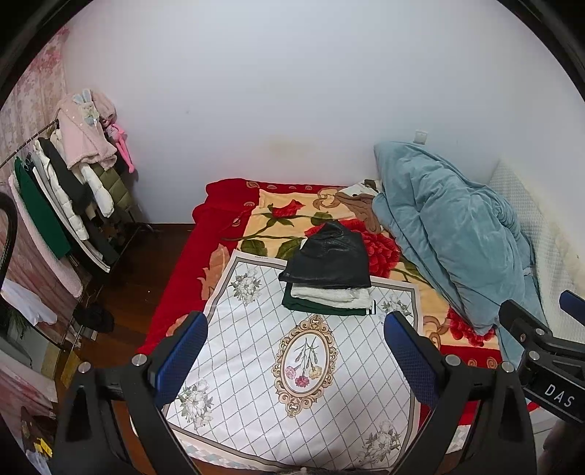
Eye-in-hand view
What's the depth of point <406, 246> in this frame?
about 88.6 cm
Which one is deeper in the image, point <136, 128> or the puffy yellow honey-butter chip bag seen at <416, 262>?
I can't spot any puffy yellow honey-butter chip bag.
The white garment seen at <329, 294> is how far from the camera?
about 70.2 cm
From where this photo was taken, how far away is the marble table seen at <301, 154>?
I can't spot any marble table.
Of point <327, 376> and point <228, 174>, which has the smaller depth?
point <327, 376>
What's the straight distance from point <363, 246> over to the white flower-patterned mat seen at <256, 351>?
about 49.8 cm
What depth does the camera see the red floral blanket seen at <176, 285> at?
about 84.0 cm
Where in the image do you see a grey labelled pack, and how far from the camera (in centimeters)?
I'd need a view that shows the grey labelled pack, and this one doesn't.
